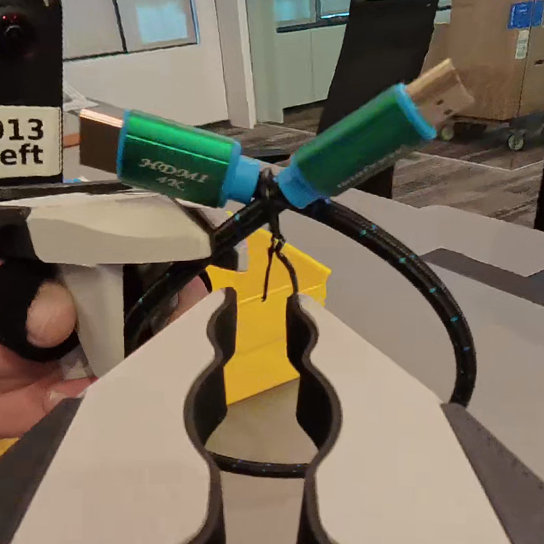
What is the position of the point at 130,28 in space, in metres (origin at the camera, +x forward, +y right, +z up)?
(5.112, -1.255, 2.057)

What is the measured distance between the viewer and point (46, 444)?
8.2 cm

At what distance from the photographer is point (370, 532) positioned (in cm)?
6.8

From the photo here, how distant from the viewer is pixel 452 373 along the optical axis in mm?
483

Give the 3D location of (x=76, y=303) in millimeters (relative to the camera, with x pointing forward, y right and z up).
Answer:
(170, -62, -11)

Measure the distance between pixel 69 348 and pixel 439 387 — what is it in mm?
364

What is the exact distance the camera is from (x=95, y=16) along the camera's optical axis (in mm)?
4928

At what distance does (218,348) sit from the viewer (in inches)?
4.32

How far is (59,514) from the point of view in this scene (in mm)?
69

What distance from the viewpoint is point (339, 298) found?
2.107 ft

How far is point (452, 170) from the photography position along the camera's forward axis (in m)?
3.540

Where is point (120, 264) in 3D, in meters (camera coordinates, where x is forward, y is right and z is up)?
(0.153, -0.043, 0.000)

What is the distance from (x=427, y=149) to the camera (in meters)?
4.049
